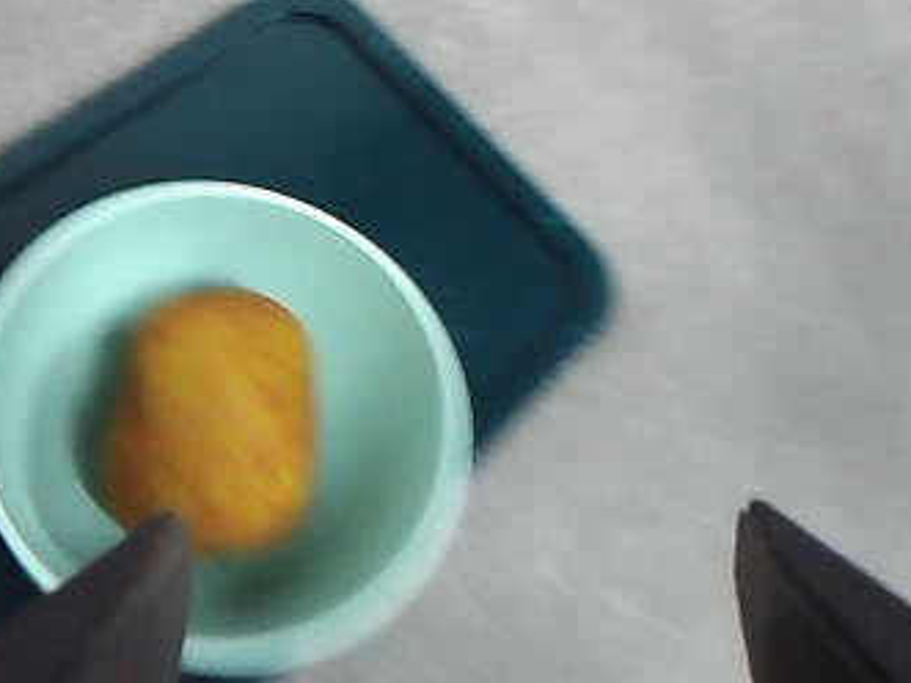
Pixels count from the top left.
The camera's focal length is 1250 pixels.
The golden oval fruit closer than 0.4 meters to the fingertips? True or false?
True.
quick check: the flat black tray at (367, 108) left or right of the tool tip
It's left for the flat black tray.
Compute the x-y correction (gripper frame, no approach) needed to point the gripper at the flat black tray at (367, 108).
Move the gripper 0.036 meters left and 0.037 meters down.
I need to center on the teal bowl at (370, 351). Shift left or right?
For the teal bowl, it's left.
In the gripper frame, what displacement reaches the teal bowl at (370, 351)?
The TCP reaches the teal bowl at (370, 351) after a tool-frame translation of 0.028 meters left, 0.081 meters down and 0.215 meters forward.
